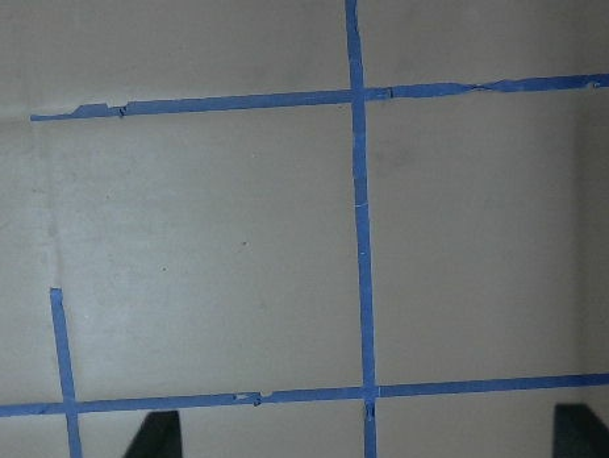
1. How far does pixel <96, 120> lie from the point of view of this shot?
About 47 cm.
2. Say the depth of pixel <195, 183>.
About 47 cm.
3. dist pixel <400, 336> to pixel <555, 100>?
About 22 cm.
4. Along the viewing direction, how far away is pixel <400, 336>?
About 49 cm.
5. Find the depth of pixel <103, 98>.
About 46 cm.
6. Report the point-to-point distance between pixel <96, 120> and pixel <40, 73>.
About 5 cm.
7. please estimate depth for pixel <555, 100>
About 45 cm.
